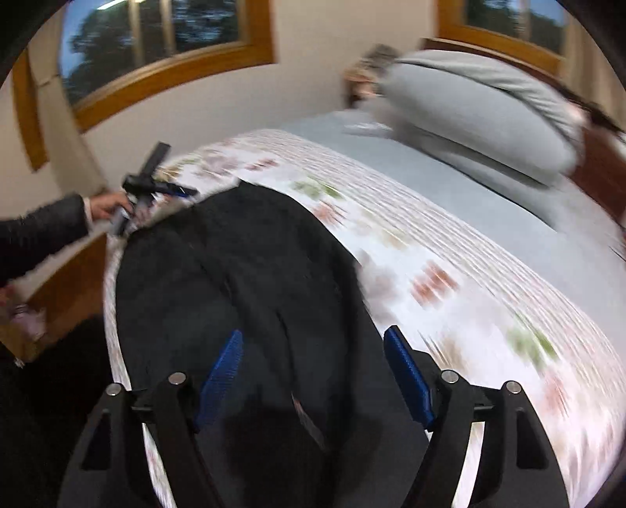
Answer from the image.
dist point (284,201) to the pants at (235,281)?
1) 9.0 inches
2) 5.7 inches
1
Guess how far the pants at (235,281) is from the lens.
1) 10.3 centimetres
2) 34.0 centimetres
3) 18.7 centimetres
2
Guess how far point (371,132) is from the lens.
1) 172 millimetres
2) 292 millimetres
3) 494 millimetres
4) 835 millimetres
4
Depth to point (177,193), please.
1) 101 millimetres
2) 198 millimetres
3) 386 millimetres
3
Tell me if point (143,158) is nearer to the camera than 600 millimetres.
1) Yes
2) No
2
